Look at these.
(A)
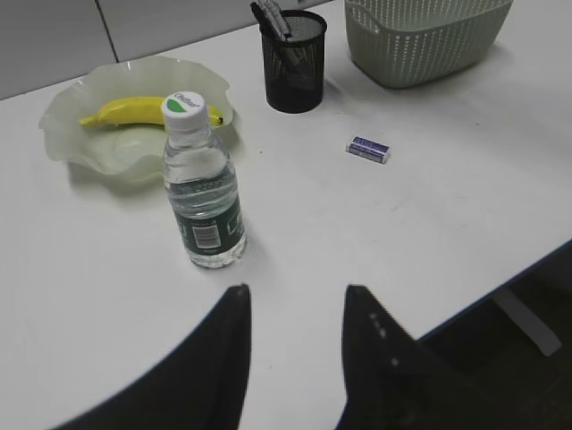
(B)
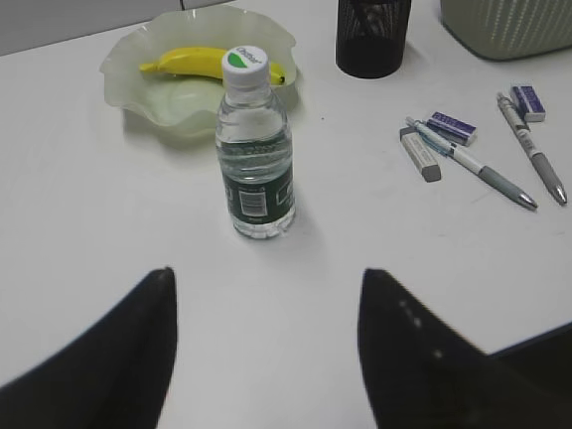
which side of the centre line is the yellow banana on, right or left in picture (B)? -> Left.
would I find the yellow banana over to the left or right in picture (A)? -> Left.
